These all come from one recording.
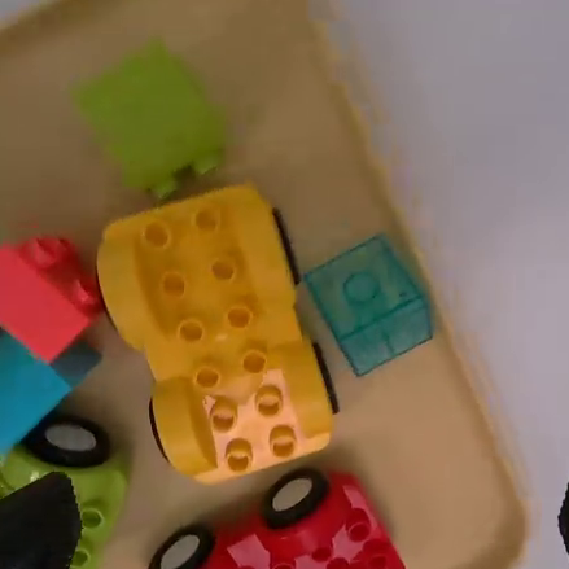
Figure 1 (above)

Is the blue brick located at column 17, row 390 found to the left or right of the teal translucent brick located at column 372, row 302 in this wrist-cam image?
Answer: Left.
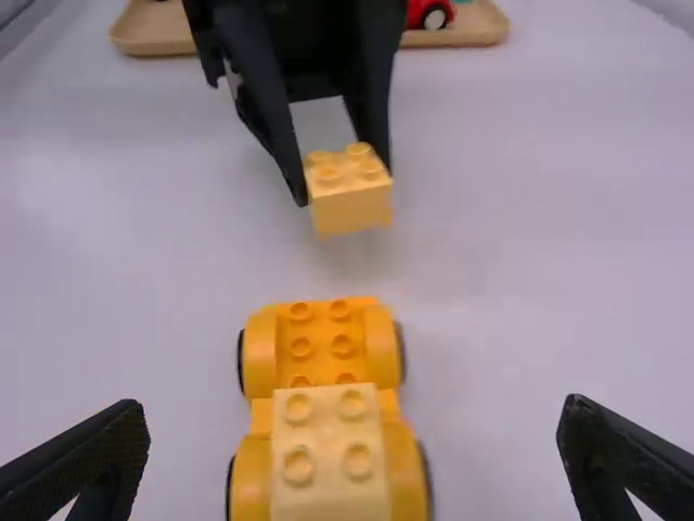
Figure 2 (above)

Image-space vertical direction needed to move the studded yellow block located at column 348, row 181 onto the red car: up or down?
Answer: Up.
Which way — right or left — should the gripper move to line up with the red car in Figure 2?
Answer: Right.
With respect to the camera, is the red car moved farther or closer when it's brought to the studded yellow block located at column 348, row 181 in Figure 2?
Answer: Closer.
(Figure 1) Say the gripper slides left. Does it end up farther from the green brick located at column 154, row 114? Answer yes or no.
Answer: No.
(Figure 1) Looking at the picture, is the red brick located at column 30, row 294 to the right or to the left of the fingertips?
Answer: Left.
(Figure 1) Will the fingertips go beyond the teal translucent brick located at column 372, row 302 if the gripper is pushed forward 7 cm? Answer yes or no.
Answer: No.
